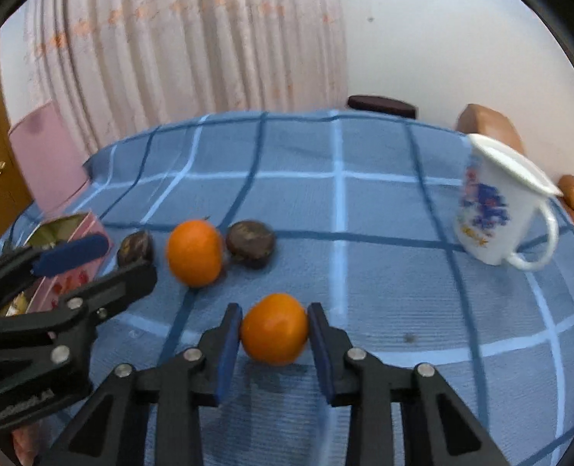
Need the farther of point (245, 154) and point (394, 302) from the camera.
point (245, 154)
Need the farther of point (110, 295) and point (176, 317) from the camera.
point (176, 317)
Need the farther of point (404, 228) and point (364, 146) from the camera.
point (364, 146)
How far does point (374, 226) lie from the point of view of this shot?
20.2cm
